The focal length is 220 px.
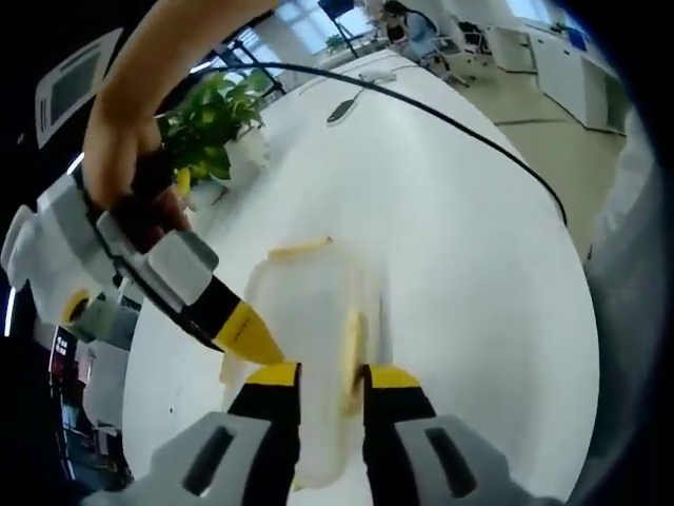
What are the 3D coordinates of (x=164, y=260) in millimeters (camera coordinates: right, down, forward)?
(-74, 0, 77)

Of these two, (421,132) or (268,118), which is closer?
(421,132)

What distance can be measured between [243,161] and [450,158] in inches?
17.43

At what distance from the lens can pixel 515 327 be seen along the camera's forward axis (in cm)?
12.4

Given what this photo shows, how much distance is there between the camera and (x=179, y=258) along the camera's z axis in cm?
8.3

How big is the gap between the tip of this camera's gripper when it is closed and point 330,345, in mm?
82

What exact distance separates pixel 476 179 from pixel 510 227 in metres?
0.07

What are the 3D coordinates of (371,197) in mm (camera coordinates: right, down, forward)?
(48, -81, 273)

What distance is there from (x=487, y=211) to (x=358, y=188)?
0.17 m

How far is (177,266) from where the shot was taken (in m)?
0.08

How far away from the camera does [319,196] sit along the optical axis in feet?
1.08

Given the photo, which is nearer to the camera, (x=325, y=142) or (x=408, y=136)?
(x=408, y=136)

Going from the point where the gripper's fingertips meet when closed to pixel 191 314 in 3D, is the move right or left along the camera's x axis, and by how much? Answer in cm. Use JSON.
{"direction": "left", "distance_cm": 6.6}

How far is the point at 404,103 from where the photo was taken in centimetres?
36.7

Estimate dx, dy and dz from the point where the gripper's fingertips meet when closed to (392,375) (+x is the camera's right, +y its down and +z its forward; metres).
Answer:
(0.029, 0.001, -0.036)

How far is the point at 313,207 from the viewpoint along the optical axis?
32.5cm

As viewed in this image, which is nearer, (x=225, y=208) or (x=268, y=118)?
(x=225, y=208)

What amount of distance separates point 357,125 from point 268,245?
0.31m

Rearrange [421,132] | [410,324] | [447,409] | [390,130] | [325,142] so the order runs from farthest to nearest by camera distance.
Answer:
1. [325,142]
2. [390,130]
3. [421,132]
4. [410,324]
5. [447,409]

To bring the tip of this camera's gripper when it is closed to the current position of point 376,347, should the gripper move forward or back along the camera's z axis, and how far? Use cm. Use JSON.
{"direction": "forward", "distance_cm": 5.5}

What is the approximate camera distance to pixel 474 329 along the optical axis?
0.14 meters

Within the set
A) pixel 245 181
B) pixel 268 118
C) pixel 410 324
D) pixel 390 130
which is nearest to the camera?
pixel 410 324

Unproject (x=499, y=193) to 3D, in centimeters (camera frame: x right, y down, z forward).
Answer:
(17.8, -7.3, 18.1)

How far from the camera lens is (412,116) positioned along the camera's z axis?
0.33m

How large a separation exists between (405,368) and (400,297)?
6.3 centimetres

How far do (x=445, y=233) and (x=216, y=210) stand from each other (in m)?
0.61

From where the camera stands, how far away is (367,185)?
0.949ft
